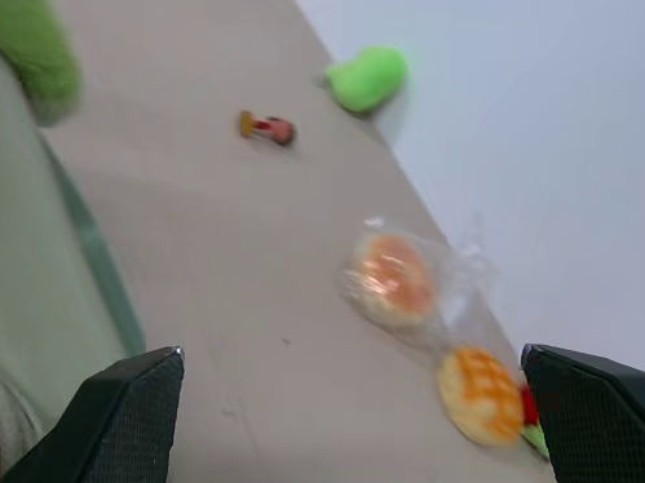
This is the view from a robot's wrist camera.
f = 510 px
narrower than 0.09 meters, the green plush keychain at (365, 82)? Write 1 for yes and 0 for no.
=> 1
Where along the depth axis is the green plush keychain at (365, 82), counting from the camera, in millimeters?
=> The camera is 663 millimeters from the green plush keychain at (365, 82).
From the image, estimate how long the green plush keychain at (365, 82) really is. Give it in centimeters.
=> Around 10.2 centimeters long.
